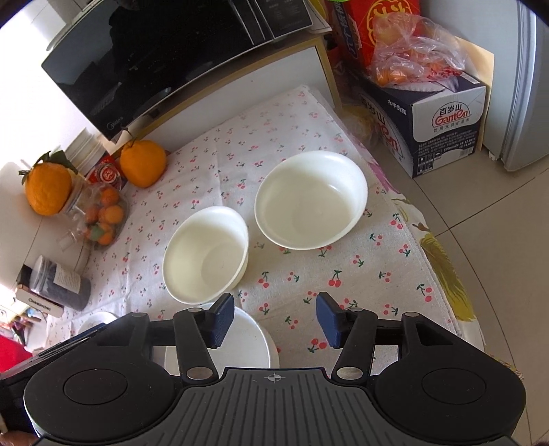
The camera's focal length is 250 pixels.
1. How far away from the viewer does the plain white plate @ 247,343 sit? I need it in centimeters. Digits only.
24.0
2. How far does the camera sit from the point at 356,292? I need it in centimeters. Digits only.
22.8
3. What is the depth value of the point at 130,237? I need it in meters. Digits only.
0.410
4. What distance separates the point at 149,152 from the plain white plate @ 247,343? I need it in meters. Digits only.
0.390
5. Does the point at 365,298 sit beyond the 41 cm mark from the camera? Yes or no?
No
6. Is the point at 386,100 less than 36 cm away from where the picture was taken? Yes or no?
No
